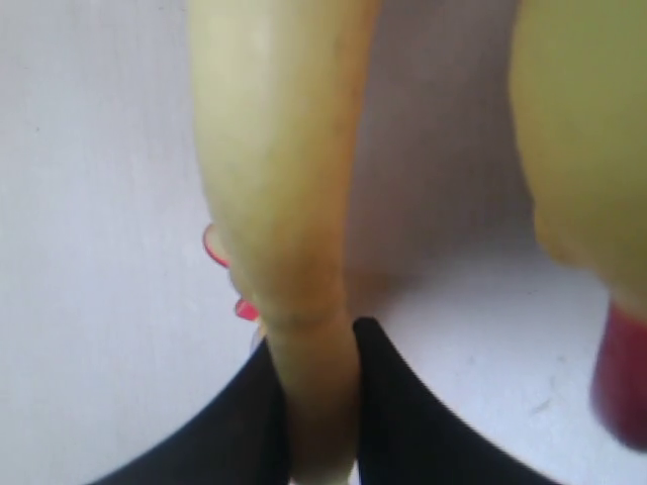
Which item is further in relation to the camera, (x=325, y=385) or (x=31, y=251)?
(x=31, y=251)

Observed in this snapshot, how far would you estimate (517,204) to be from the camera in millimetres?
124

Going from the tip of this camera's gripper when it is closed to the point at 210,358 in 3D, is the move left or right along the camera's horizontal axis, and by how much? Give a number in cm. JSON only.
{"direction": "left", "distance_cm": 3.9}

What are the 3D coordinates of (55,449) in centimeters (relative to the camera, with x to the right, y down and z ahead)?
(-11.1, 9.5, 20.9)

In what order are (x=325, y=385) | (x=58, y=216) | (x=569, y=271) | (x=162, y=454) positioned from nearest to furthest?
(x=162, y=454) → (x=325, y=385) → (x=569, y=271) → (x=58, y=216)

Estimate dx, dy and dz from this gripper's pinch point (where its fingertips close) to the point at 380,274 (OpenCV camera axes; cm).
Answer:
(1.5, -1.6, 2.2)

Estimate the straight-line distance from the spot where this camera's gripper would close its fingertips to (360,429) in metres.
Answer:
0.025

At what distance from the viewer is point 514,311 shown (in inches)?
5.09

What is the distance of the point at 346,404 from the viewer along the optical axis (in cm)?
9.7

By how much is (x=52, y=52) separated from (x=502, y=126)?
150 mm

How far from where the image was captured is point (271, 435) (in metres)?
0.074

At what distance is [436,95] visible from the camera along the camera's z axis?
0.417ft

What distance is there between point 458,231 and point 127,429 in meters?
0.146

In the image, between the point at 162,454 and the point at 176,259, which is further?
the point at 176,259

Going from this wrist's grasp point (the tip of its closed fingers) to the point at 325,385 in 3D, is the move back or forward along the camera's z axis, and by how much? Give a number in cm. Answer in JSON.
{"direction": "back", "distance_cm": 2.6}

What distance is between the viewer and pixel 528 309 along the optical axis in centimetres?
12.8

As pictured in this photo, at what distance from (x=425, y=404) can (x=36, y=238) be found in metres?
0.169

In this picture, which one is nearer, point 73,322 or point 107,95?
point 107,95

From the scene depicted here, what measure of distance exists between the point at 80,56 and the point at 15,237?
0.255 ft

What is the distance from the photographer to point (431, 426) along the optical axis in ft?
0.239

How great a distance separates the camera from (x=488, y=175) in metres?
0.126

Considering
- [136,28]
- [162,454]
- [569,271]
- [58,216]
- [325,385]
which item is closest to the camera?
[162,454]

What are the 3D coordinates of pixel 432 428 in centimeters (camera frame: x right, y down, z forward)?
(1.6, 3.0, 7.2)

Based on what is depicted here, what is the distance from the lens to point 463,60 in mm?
123

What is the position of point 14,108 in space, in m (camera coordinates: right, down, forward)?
(-0.112, -0.041, 0.184)

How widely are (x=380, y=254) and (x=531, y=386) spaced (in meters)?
0.052

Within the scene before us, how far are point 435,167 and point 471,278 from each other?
0.101 ft
